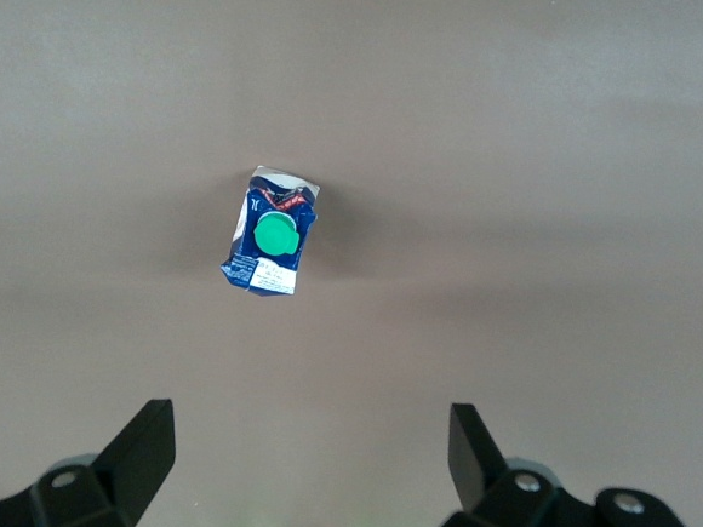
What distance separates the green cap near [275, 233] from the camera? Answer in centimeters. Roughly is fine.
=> 36 cm.
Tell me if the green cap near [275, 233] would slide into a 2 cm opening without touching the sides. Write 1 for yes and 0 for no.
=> 0
